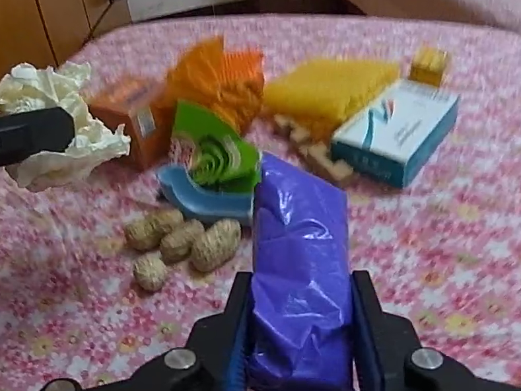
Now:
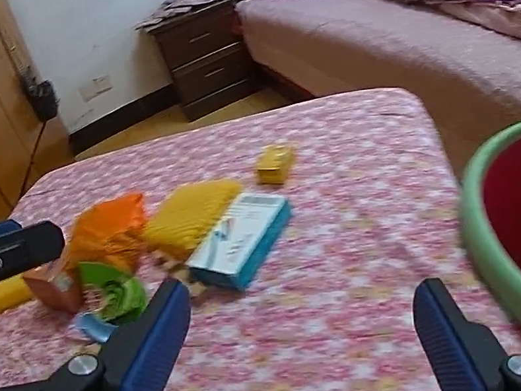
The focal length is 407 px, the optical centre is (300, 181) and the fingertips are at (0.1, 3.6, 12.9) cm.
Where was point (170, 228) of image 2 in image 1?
[310, 91]
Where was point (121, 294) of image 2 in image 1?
[221, 158]
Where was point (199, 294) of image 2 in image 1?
[343, 178]
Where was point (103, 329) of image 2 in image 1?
[193, 195]
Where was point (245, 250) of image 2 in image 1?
[415, 138]
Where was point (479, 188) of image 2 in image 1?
out of view
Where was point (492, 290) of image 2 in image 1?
out of view
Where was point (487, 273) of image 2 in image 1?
out of view
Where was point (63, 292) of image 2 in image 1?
[142, 135]
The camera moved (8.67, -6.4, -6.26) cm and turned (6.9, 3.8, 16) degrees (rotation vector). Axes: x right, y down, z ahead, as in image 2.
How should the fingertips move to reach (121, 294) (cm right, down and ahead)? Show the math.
In image 1: (221, 158)
Lens distortion: too large to triangulate
Estimated depth: about 30.6 cm
Right of the camera: about -15.0 cm
Down from the camera: about 9.4 cm
Offset = (right, down, depth) - fingertips = (-15.0, 9.4, 30.6) - (0.1, 3.6, 12.9) = (-15.1, 5.8, 17.7) cm
Between the fingers? no
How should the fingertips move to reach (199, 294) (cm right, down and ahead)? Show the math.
In image 1: (343, 178)
Lens distortion: small
With the camera's turn undone = (343, 178) rotated by (-6.9, -3.8, -16) degrees = (321, 218)
Parallax in x = 321 - 199 = 122 px
Pixels from centre = 321 - 300 = 21 px
Depth = (focal length * move right - pixels from centre * move ahead) / parallax = (407 * 8.67 - 21 * (-6.26)) / 122 = (3528.69 - (-131.46)) / 122 = 3660.15 / 122 = 30.0 cm
Right of the camera: about -7.8 cm
Down from the camera: about 8.8 cm
Offset = (right, down, depth) - fingertips = (-7.8, 8.8, 30.0) - (0.1, 3.6, 12.9) = (-7.9, 5.2, 17.1) cm
Between the fingers? no
